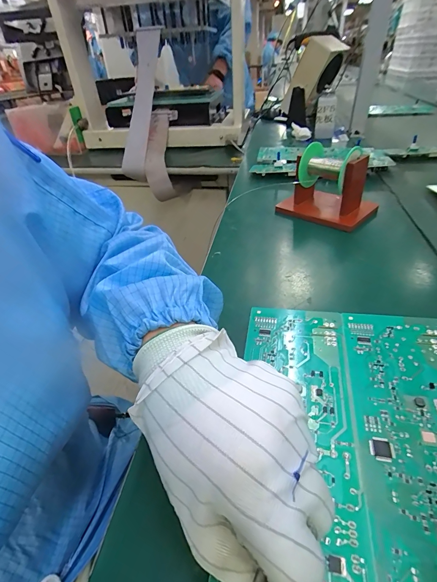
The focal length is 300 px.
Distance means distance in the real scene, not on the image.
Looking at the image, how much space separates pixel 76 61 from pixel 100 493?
4.419 feet

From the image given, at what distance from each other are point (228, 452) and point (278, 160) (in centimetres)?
70.4

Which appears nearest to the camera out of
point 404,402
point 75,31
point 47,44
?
point 404,402

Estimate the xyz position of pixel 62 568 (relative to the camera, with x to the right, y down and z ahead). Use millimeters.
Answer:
(-107, 191, 209)

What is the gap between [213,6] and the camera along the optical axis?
4.091 feet

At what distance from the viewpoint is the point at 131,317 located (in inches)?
7.88

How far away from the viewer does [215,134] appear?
1114 mm

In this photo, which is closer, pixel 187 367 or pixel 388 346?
pixel 187 367

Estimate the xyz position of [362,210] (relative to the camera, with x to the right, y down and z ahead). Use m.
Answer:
(0.243, -0.136, 0.513)

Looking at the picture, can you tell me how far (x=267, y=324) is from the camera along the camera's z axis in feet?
0.921

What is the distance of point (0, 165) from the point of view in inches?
7.12

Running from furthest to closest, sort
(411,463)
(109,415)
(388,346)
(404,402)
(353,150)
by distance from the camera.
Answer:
(353,150)
(109,415)
(388,346)
(404,402)
(411,463)

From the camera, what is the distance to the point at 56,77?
52.10 inches

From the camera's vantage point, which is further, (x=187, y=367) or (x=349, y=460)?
(x=349, y=460)

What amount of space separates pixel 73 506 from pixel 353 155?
1.768ft

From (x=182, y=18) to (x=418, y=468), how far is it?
4.808 ft

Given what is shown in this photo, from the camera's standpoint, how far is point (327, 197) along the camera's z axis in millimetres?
563

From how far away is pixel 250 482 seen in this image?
0.418 feet

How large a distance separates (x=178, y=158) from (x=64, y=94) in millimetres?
685

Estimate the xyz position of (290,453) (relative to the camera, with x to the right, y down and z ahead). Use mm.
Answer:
(34, 76, 142)

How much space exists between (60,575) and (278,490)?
0.188 meters

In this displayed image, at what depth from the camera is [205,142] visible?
113.1 centimetres

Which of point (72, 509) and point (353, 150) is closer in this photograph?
point (72, 509)
